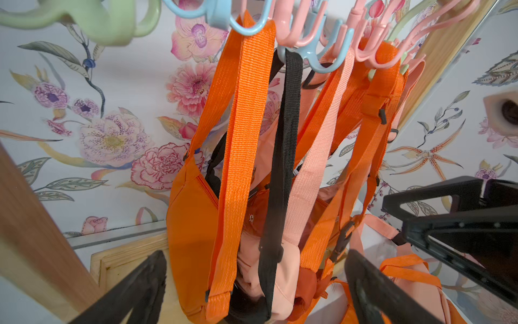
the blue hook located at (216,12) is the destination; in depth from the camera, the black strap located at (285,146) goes closer
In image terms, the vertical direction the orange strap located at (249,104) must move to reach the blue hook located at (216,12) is up.
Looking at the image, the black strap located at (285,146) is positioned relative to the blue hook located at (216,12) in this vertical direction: down.
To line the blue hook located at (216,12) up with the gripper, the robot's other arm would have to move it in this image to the right.
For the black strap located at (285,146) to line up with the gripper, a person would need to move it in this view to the left.
